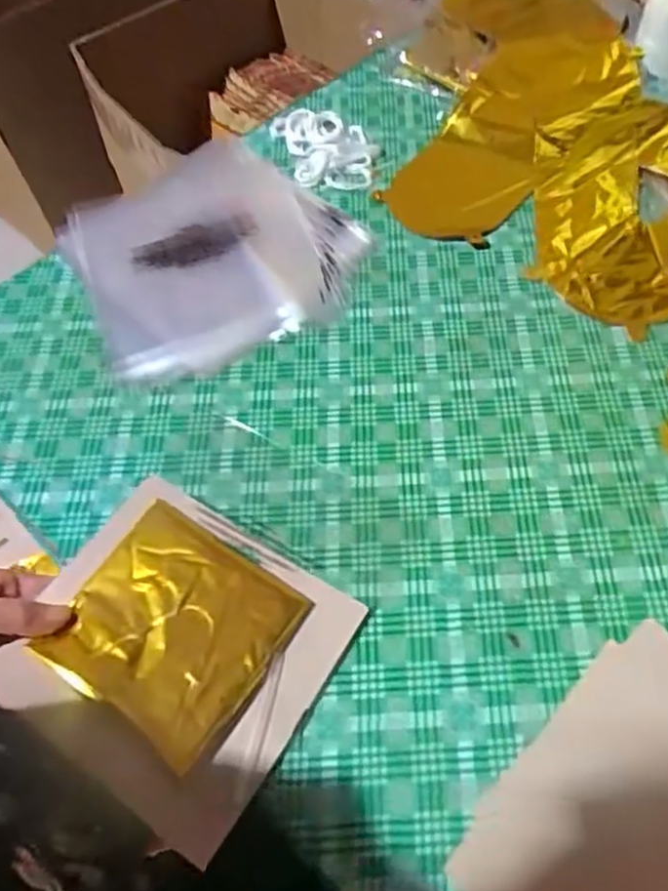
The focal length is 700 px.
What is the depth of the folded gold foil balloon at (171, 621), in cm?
44.5
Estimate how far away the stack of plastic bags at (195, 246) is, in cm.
63.5
